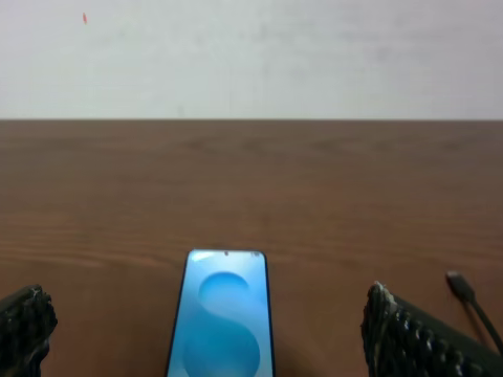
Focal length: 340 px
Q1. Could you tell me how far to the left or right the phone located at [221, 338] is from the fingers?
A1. Right 0.8 centimetres.

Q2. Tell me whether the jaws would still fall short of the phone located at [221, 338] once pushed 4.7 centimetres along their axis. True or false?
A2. True.

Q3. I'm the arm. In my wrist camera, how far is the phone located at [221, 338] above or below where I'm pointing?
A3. Down 13.6 centimetres.

